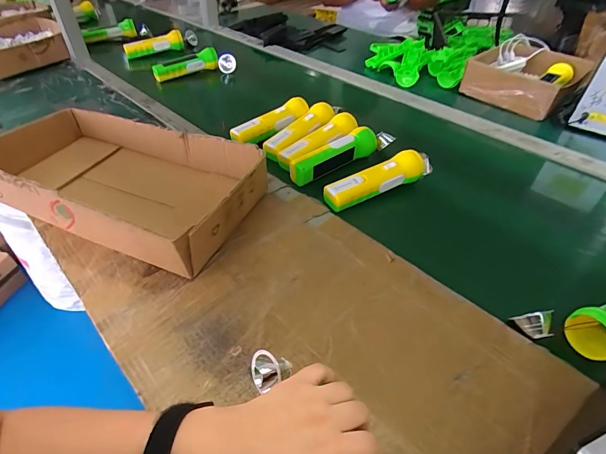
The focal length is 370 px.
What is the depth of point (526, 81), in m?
0.793
